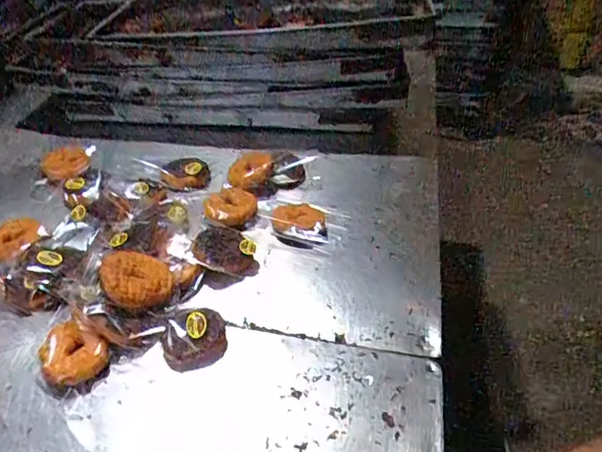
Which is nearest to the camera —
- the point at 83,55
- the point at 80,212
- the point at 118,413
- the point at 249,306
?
the point at 118,413

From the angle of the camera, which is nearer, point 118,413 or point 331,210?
point 118,413

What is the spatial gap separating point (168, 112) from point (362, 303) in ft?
2.312

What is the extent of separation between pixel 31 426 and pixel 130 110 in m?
0.792

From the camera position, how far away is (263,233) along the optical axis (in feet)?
2.950

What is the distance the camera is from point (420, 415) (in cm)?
66.1

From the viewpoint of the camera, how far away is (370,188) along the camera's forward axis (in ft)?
3.483

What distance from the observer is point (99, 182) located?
0.974 metres

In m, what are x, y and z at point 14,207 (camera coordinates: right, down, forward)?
(-0.556, -0.036, 0.952)

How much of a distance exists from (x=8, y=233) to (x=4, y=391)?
305mm

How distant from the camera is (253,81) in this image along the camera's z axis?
1027mm

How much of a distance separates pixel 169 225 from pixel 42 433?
14.80 inches

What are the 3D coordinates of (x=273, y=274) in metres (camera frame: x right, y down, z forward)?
(-0.048, 0.083, 0.844)

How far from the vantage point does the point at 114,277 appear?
73.0 centimetres

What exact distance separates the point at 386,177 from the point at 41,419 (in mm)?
742

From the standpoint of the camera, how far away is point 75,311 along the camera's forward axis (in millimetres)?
733

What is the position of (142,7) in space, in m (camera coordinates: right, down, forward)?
(-0.317, -0.438, 0.983)

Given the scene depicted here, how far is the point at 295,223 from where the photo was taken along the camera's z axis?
35.27 inches

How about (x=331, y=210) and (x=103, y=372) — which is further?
(x=331, y=210)

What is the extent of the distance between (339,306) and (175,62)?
2.082 feet

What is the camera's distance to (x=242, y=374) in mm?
714

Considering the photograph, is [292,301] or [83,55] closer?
[292,301]

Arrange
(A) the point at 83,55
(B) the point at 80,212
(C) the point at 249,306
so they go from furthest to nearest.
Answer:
(A) the point at 83,55, (B) the point at 80,212, (C) the point at 249,306
